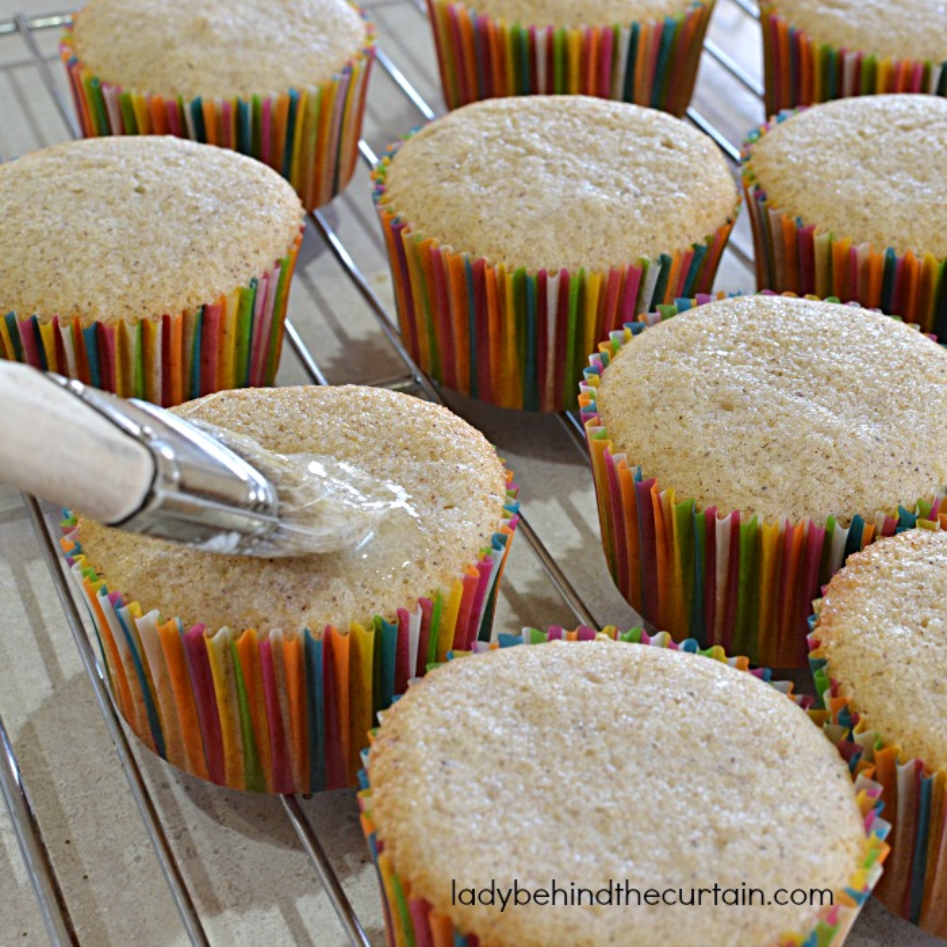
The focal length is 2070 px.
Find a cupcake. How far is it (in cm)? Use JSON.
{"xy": [303, 614], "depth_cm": 30.7}
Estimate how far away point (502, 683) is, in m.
0.293
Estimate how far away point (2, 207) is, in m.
0.379
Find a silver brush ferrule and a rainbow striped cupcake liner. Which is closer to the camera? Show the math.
Silver brush ferrule: pixel (190, 480), depth ≈ 27.3 cm
Rainbow striped cupcake liner: pixel (278, 675), depth ≈ 30.9 cm
Depths: 27.3 < 30.9
Answer: silver brush ferrule
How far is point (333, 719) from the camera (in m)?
0.317
